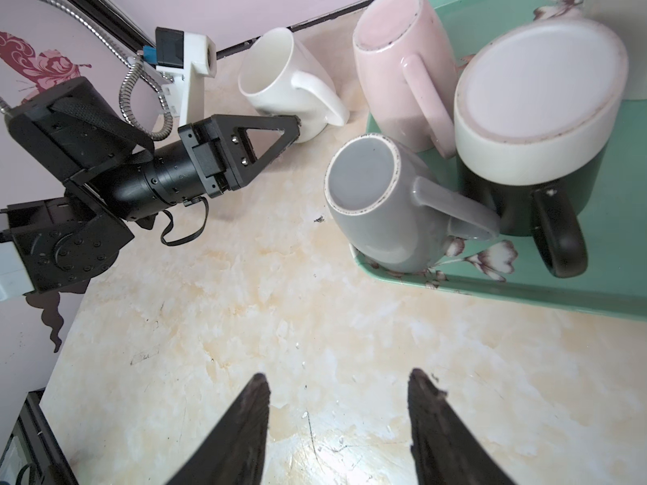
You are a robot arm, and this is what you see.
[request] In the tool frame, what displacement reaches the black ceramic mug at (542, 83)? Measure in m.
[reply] 0.099 meters right, 0.088 meters up and 0.080 meters forward
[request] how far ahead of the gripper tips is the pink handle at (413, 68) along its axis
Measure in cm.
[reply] About 15.5 centimeters
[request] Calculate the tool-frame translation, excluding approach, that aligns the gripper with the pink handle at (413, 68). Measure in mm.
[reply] 57 millimeters right and 97 millimeters up
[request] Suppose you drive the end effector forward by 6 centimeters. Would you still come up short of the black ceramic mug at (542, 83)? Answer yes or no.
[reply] Yes
